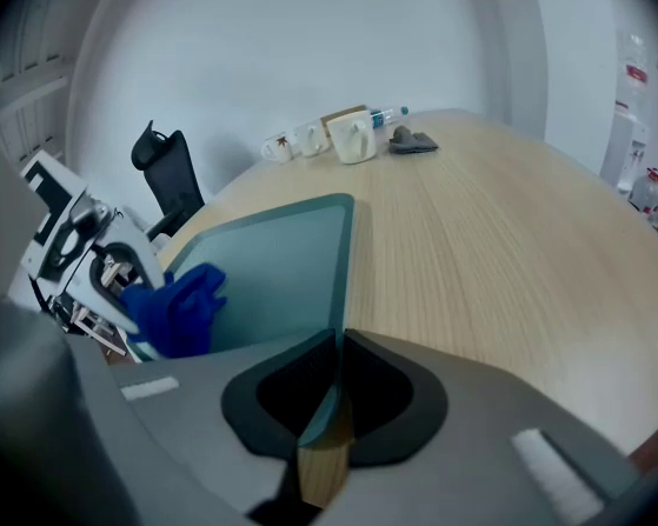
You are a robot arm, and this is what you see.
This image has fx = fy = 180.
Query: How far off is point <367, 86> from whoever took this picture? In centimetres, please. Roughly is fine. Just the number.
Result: 51
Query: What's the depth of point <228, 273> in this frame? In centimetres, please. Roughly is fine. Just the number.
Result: 20
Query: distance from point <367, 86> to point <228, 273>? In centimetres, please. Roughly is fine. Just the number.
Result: 83
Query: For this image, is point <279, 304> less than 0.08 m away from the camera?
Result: no
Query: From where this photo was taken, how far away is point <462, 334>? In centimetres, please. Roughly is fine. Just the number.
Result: 8
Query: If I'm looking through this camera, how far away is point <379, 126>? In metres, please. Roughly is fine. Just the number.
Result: 0.49
